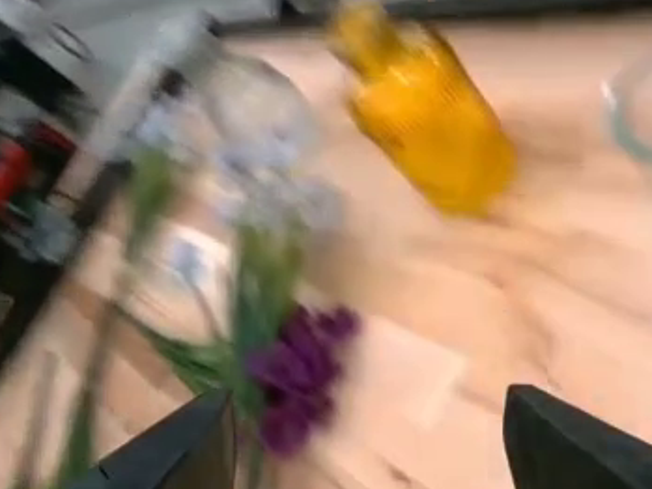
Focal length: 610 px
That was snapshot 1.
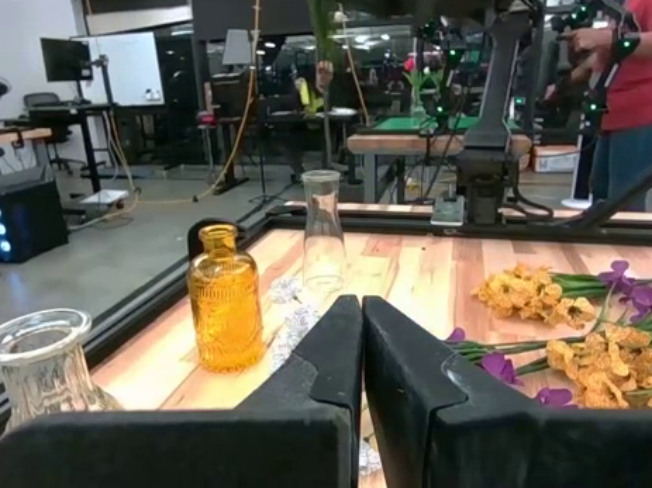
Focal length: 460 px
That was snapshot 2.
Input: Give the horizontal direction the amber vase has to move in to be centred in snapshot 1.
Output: left
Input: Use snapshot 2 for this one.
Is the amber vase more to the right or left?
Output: left
